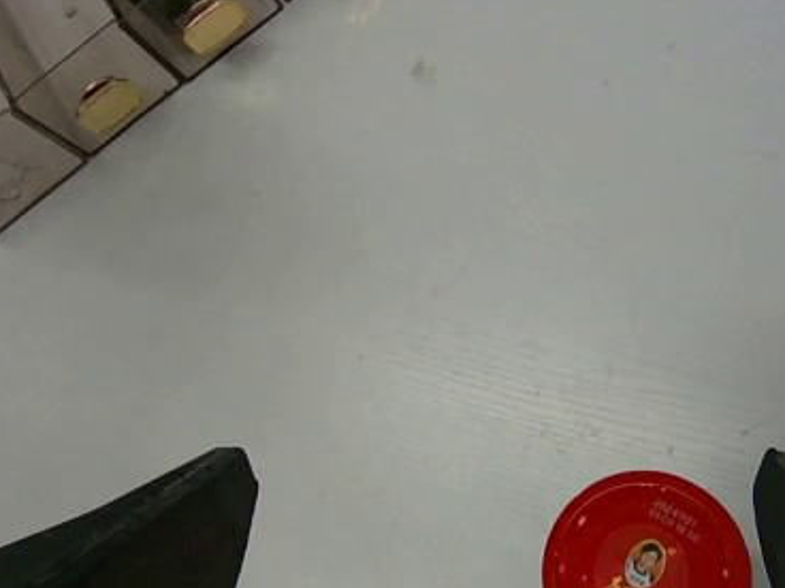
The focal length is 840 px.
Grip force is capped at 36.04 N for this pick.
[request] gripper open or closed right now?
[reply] The gripper is open, with its fingers wide apart.
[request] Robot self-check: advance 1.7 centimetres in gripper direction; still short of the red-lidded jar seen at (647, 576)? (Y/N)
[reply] Y
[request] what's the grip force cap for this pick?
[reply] The grip force cap is 36.04 N.
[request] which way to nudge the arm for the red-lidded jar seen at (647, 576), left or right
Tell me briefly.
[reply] The red-lidded jar seen at (647, 576)? right.
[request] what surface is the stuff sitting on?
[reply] A white, lightly marked tabletop
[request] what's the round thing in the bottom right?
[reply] It's a red lid with a small portrait and a printed date code on it, seen from above.
